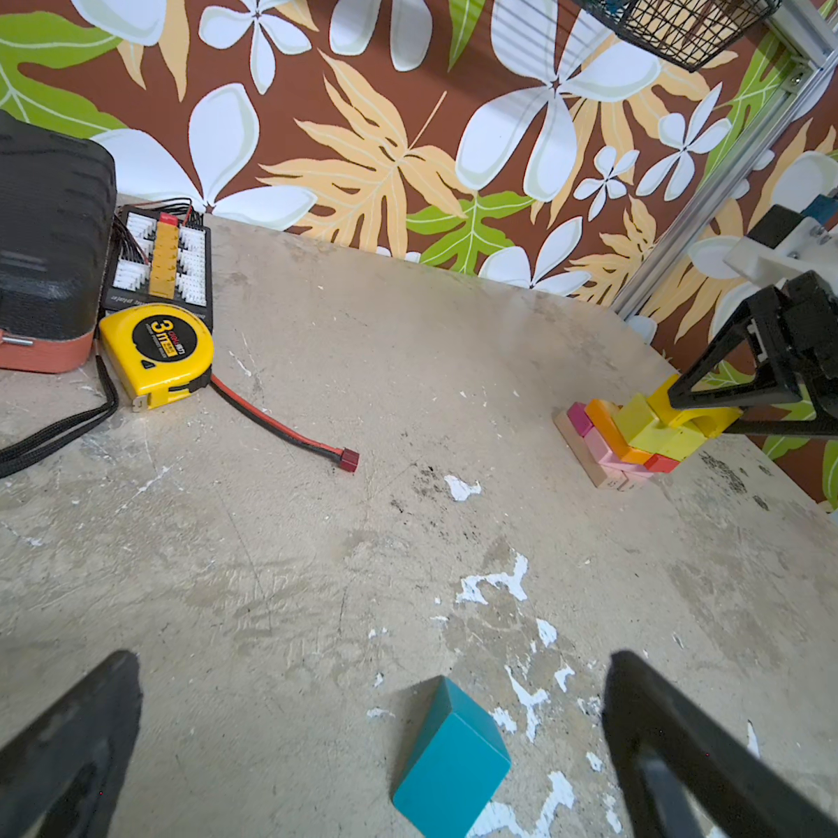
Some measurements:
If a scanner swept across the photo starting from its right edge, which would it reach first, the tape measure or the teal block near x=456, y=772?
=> The teal block
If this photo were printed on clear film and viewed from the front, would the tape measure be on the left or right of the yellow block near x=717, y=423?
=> Left
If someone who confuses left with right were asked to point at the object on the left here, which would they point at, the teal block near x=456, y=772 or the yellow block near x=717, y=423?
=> The yellow block
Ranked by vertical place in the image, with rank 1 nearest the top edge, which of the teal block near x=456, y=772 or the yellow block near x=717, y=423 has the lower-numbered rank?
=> The yellow block
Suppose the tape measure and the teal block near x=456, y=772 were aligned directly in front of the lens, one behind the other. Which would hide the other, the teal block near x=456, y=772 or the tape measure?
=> The teal block
